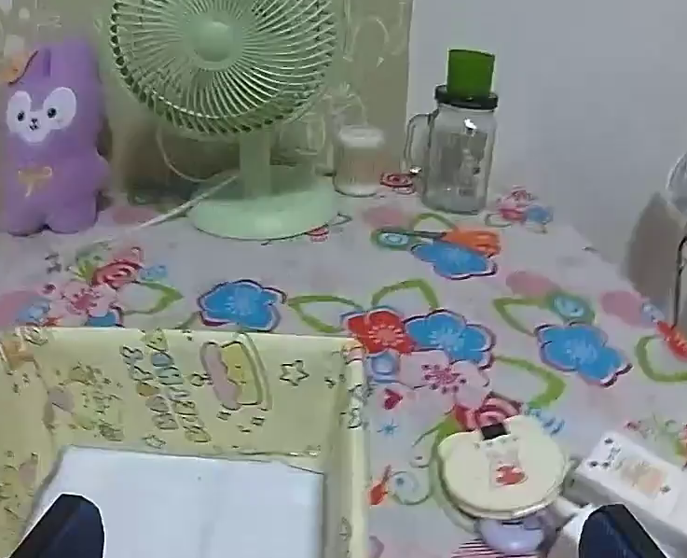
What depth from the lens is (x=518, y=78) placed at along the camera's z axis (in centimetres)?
73.8

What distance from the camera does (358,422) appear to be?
0.24 meters

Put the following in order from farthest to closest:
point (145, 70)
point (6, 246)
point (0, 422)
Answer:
point (6, 246) > point (145, 70) > point (0, 422)

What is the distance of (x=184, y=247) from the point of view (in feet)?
1.86

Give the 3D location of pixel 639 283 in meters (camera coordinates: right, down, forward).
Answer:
(0.553, -0.002, 0.971)

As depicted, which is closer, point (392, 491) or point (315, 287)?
point (392, 491)

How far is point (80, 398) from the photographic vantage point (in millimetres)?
293

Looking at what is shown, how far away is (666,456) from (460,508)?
164 millimetres

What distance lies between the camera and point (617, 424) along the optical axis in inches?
14.47

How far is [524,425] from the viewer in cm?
34.2

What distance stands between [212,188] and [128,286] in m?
0.18

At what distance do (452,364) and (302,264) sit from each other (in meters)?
0.19

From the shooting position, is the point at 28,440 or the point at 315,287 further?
the point at 315,287

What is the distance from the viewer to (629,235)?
915mm

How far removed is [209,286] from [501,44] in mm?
506

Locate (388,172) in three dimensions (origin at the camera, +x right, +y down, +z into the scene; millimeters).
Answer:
(60, -144, 763)

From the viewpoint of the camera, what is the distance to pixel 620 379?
410 millimetres

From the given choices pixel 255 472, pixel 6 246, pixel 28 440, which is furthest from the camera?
pixel 6 246

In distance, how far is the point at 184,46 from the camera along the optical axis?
0.44 metres

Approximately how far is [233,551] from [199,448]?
6.4 cm

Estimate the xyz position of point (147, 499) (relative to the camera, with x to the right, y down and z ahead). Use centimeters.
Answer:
(-11.0, 12.2, 29.1)

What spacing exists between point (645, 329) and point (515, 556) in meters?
0.28

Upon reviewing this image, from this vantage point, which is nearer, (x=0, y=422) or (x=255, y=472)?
(x=0, y=422)
